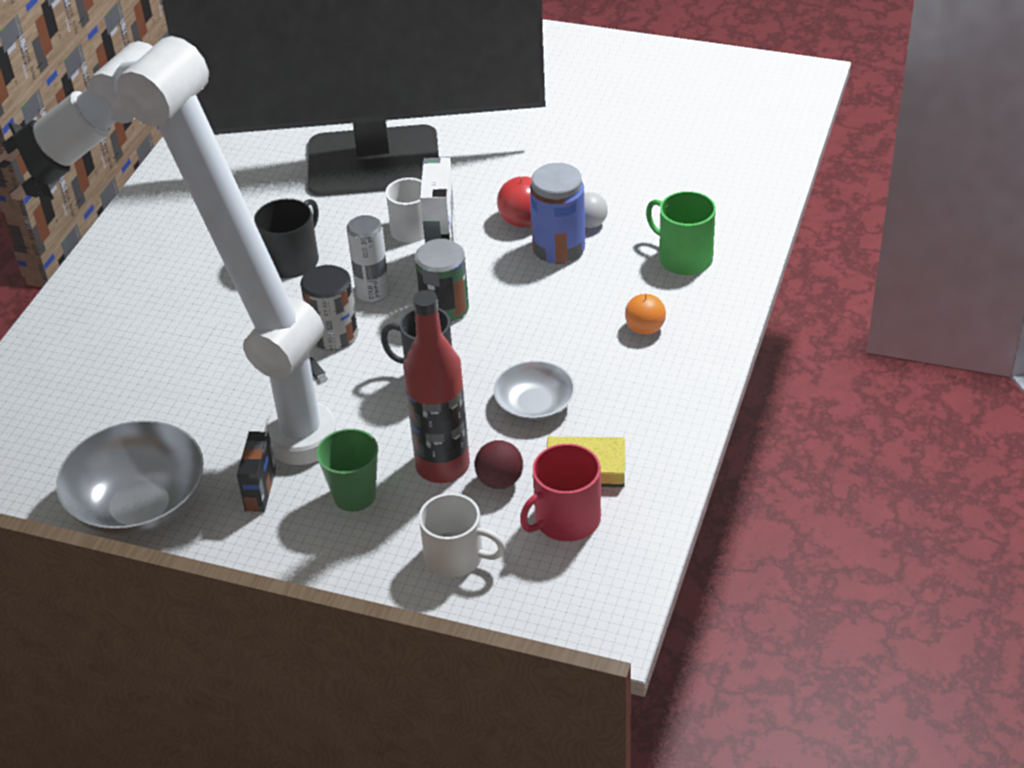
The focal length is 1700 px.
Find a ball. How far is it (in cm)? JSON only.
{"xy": [498, 464], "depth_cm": 225.1}
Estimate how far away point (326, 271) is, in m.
2.473
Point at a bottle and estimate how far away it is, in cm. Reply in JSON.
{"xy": [435, 398], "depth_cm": 219.8}
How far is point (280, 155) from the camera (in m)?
2.871
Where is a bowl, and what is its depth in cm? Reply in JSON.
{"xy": [131, 477], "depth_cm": 233.6}
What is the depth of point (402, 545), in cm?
223.3
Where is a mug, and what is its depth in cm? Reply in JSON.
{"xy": [405, 210], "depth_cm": 264.2}
